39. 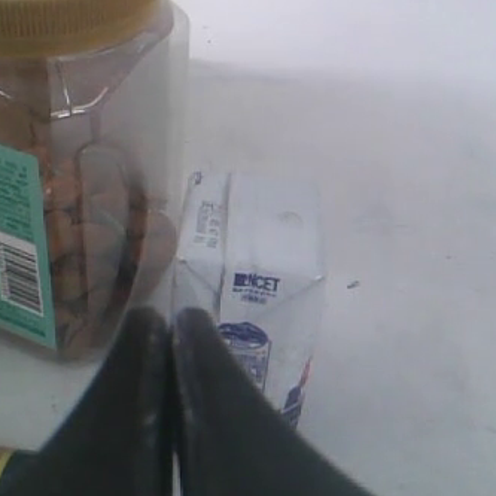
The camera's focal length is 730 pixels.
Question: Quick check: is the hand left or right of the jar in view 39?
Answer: right

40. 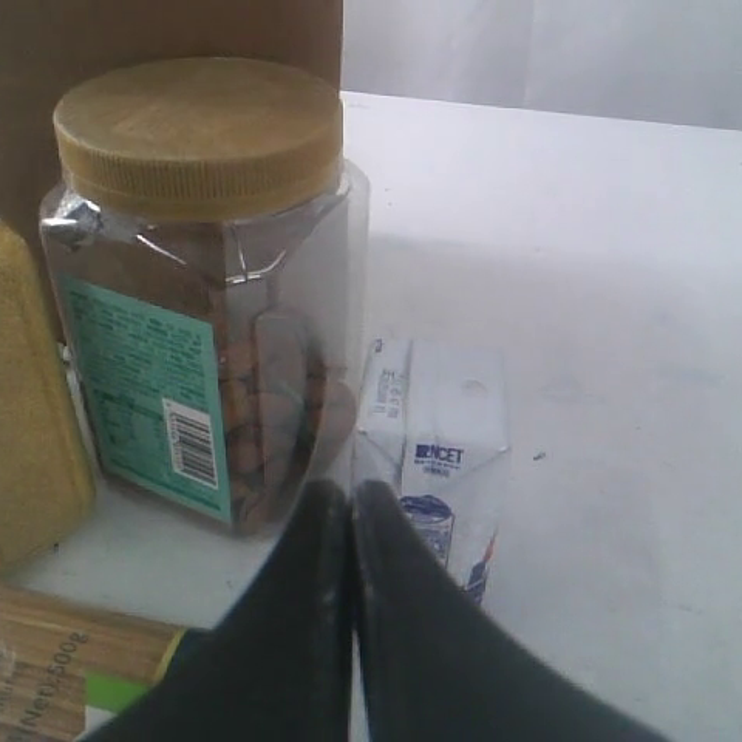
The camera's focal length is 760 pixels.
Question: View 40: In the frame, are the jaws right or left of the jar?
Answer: right

